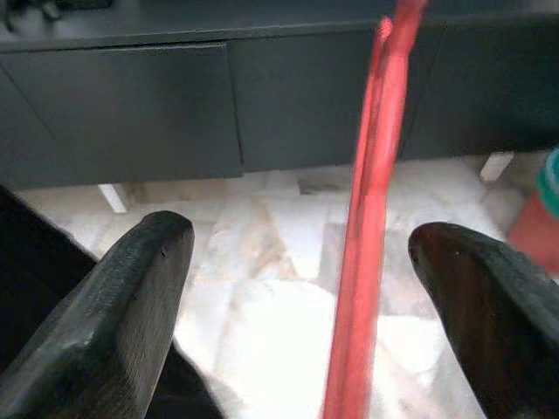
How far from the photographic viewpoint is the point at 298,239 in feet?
3.170

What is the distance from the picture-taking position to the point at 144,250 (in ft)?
0.232

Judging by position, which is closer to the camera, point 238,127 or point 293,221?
point 238,127

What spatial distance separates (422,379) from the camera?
29.69 inches

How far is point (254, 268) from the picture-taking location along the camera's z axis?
915 mm

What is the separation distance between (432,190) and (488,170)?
180 mm

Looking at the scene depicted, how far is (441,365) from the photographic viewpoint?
77.1cm

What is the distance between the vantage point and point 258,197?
3.457ft

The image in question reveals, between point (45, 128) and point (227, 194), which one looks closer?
point (45, 128)

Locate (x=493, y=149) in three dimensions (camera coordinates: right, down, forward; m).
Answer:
(0.506, -0.140, 0.846)

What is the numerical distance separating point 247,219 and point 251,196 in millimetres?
82

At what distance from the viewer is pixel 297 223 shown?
0.998 m

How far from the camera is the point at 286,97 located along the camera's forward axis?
66.8 centimetres

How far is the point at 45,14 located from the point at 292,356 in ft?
2.680

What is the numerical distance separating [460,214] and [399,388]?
52.3 centimetres

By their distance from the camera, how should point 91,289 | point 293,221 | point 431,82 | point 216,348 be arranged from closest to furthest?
1. point 91,289
2. point 431,82
3. point 216,348
4. point 293,221

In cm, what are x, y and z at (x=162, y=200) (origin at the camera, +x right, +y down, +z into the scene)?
(-36.6, -2.2, 104.8)

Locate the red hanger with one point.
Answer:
(370,218)
